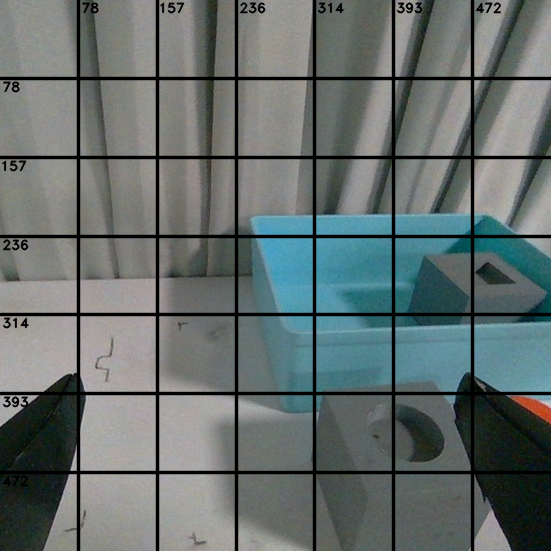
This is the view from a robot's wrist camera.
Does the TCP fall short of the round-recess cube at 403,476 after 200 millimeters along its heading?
Nope.
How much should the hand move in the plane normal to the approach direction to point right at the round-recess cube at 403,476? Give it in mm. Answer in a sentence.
For the TCP to aim directly at the round-recess cube at 403,476, the required in-plane correction is 104 millimeters right and 172 millimeters down.
